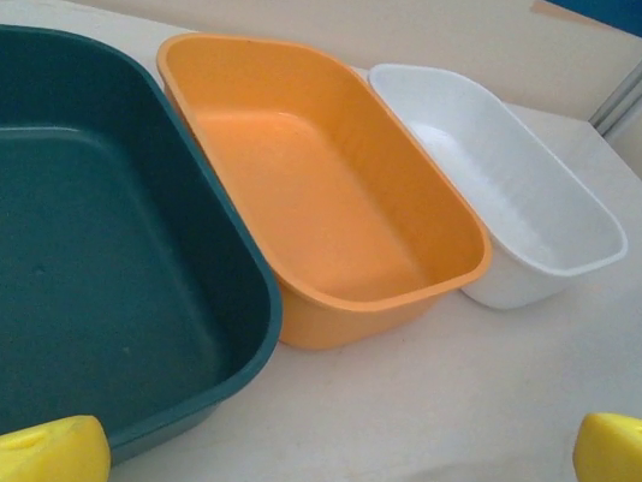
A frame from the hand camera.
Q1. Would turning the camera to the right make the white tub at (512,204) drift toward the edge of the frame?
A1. no

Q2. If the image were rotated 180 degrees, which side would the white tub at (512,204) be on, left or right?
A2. left

